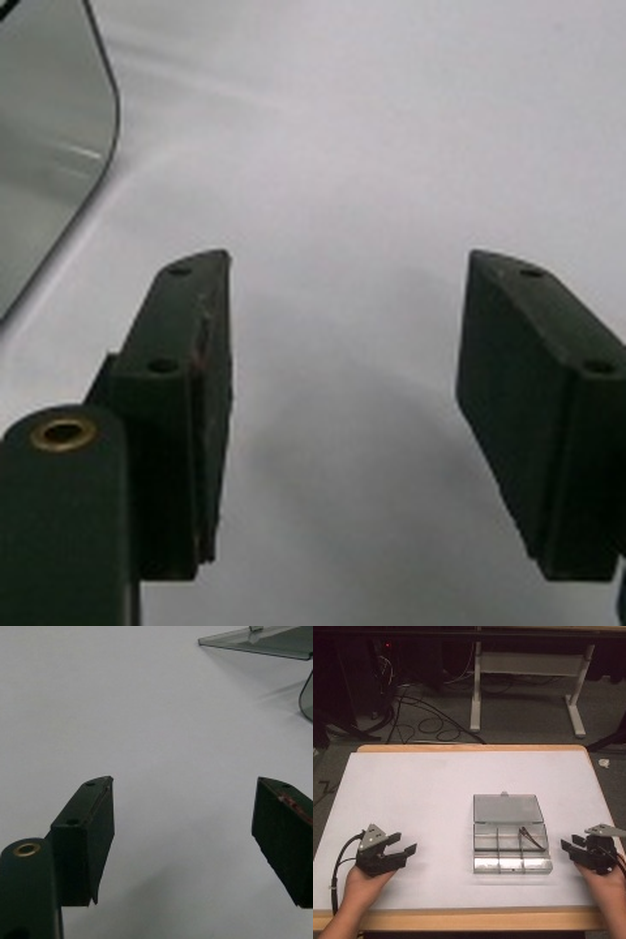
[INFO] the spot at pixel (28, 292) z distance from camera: 5.2 inches
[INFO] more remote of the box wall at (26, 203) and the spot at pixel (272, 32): the spot at pixel (272, 32)
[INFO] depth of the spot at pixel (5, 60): 4.1 inches
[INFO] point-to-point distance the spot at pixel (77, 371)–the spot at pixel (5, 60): 2.0 inches
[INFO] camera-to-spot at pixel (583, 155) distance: 5.5 inches
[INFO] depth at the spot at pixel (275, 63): 6.2 inches
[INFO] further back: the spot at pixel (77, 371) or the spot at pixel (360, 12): the spot at pixel (360, 12)
